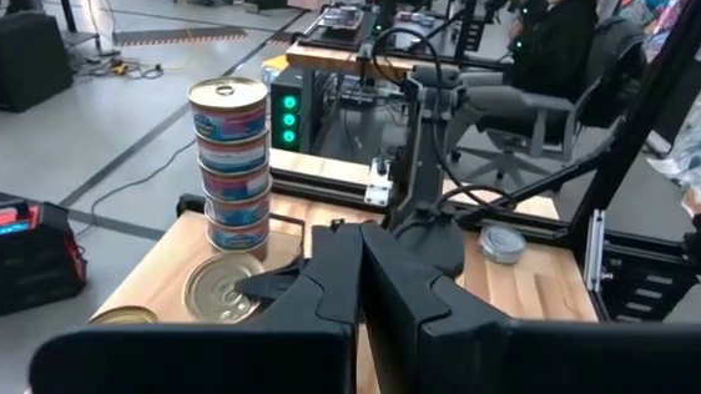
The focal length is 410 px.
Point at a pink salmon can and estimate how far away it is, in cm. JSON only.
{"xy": [232, 187], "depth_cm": 46.9}
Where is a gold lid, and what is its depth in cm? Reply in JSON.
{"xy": [225, 94], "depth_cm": 44.5}
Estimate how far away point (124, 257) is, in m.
1.84
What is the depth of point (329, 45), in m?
1.90
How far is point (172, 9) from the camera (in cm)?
520.5
